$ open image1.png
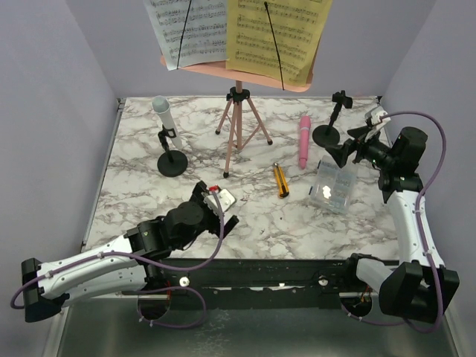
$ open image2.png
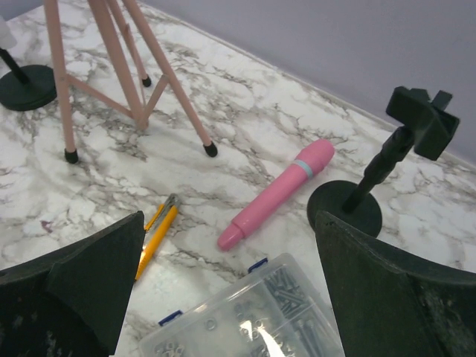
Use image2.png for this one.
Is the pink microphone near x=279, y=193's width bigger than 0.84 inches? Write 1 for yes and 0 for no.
1
